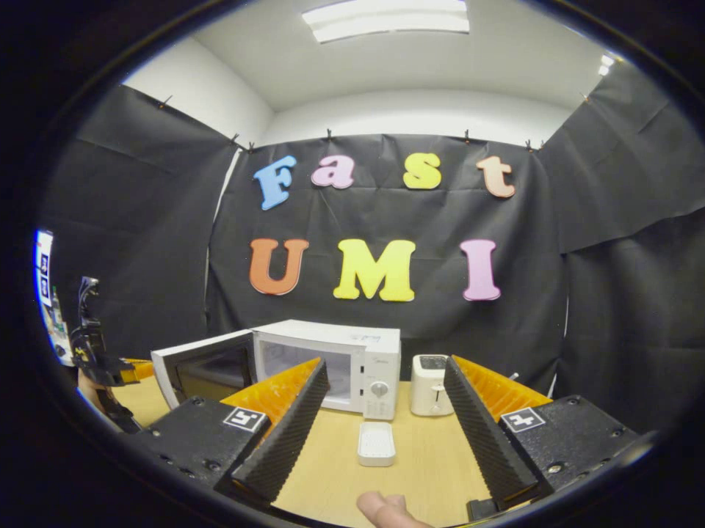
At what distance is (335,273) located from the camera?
1.071 m

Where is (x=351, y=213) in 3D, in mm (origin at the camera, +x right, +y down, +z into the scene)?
(-9, -283, 1128)

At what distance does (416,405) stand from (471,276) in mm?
639

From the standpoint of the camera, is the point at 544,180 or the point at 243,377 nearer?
the point at 243,377

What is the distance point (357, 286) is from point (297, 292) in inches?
11.03

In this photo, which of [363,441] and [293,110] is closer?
[363,441]

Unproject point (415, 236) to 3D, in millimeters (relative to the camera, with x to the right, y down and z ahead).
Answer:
(284, -143, 1034)

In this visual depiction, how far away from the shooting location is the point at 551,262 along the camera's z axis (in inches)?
30.19

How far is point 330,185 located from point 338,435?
3.908 ft

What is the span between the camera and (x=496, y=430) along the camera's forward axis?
0.178 feet

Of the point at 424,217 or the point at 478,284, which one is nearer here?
the point at 478,284

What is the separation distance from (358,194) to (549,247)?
3.209 ft

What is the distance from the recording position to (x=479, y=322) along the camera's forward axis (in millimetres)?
852

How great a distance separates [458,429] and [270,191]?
1364 millimetres

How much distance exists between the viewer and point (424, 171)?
3.566 feet

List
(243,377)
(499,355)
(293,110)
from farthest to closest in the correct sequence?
(293,110) → (499,355) → (243,377)

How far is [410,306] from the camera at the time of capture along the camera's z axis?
3.129 feet

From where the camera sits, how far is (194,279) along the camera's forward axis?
3.196ft

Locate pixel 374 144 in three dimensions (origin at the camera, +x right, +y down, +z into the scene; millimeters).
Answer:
(109, -778, 1188)

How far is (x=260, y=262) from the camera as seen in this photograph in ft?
3.532

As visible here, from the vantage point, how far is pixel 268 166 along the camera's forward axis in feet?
3.801

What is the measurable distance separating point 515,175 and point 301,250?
1187mm

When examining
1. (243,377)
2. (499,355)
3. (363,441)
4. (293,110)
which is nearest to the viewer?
(363,441)
